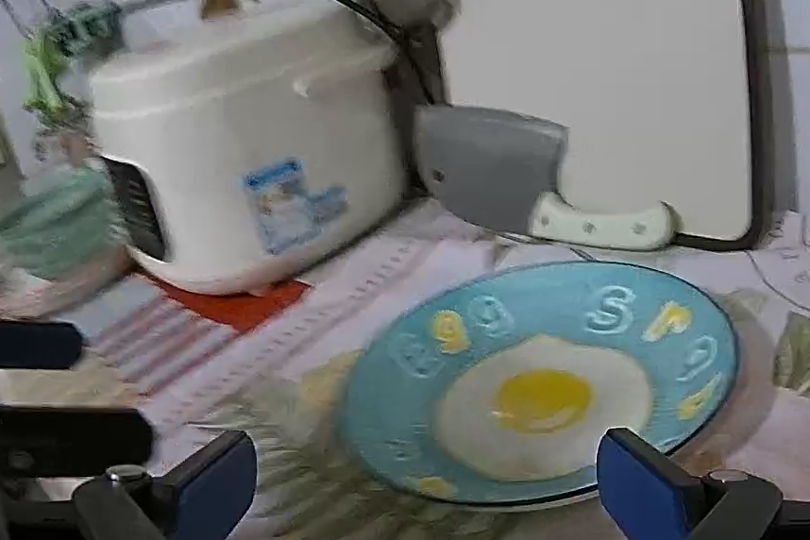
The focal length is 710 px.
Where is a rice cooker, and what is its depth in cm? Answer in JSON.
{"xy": [247, 143], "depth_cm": 50.1}
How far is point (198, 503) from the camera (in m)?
0.11
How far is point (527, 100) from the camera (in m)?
0.52
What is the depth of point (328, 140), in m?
0.55
